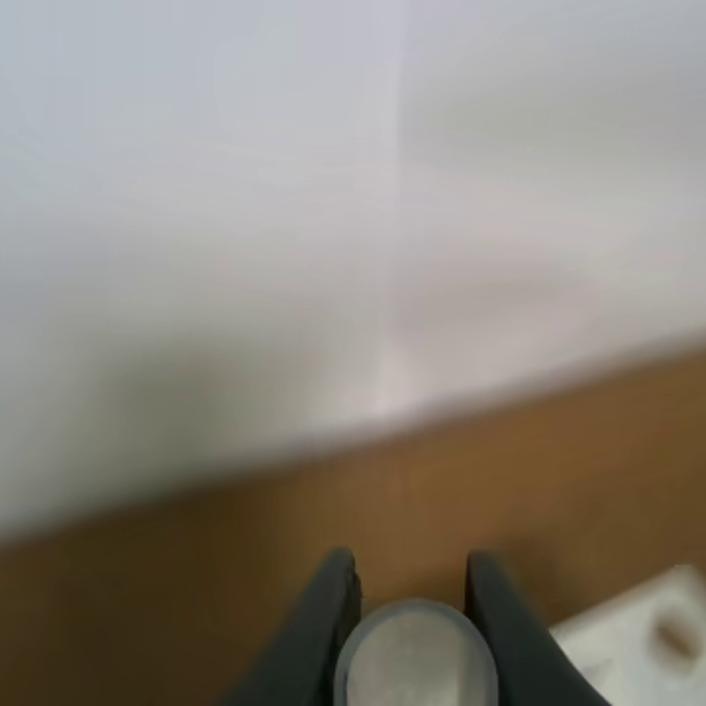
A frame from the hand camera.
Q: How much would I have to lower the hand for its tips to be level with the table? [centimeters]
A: 18 cm
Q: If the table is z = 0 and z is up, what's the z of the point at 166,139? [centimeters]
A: 18 cm
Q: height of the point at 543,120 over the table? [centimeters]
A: 16 cm
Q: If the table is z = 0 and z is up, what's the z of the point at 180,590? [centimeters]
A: 0 cm
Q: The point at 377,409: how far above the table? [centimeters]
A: 2 cm
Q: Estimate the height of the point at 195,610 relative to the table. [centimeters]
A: 0 cm
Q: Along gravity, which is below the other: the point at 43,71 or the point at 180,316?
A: the point at 180,316
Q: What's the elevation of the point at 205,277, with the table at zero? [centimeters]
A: 12 cm
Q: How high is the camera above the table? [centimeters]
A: 28 cm
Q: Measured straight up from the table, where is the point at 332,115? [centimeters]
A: 18 cm
